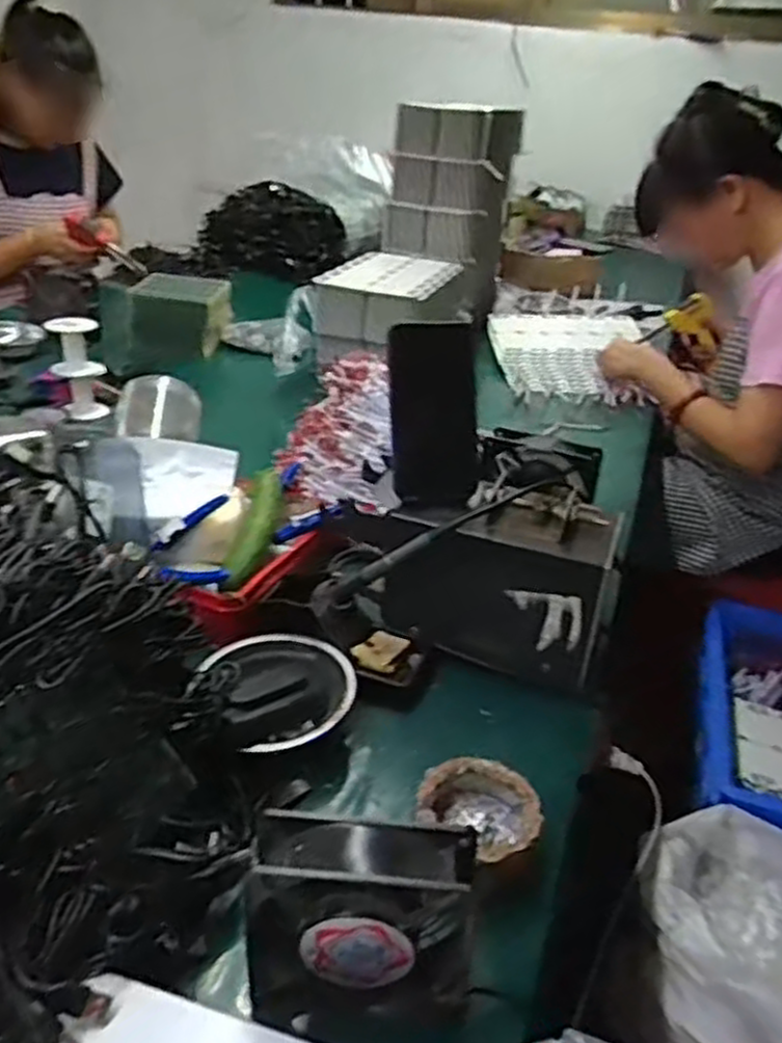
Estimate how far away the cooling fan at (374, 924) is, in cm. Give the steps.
Opposite edges: (245, 920), (474, 920)
Real span parallel to the image plane: about 12.6 cm
Apparent span = 474 - 245 = 229 px
Focal length: about 800 px
Distance from the camera = focal length * real span / apparent span = 800 * 12.6 / 229 = 44.0 cm
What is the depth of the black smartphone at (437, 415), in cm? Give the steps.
Opposite edges: (430, 322), (435, 509)
Real span parallel to the image plane: about 15.9 cm
Apparent span = sqrt((435 - 430)^2 + (509 - 322)^2) = 187 px
Distance from the camera = focal length * real span / apparent span = 800 * 15.9 / 187 = 68.0 cm
